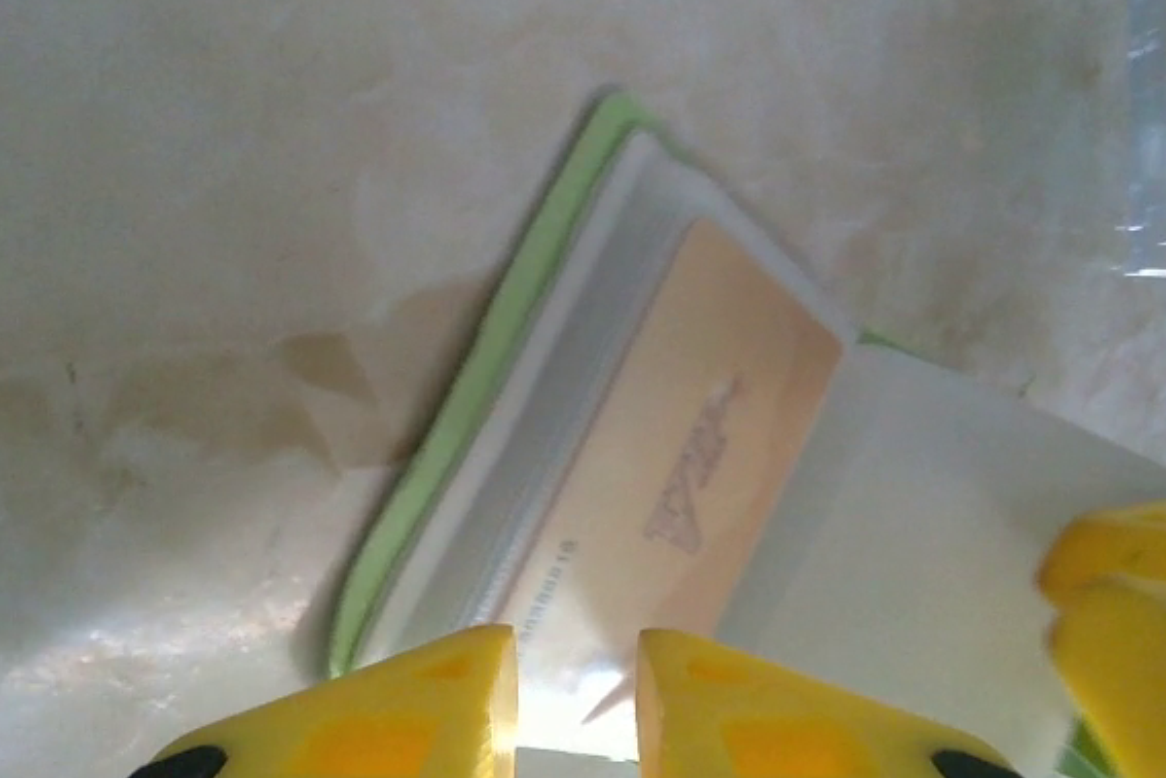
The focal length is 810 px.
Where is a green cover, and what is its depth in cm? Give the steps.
Position in the image: (613, 118)
Edge pixels: (329, 633), (636, 102)
Span in pixels = √((636 - 329)² + (633 - 102)²) = 613 px
Real span ≈ 9.5 cm
Depth = focal length × real span / span in pixels = 810 × 9.5 / 613 = 12.6 cm
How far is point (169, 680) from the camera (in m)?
0.106
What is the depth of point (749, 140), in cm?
15.0
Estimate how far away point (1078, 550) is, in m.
0.135
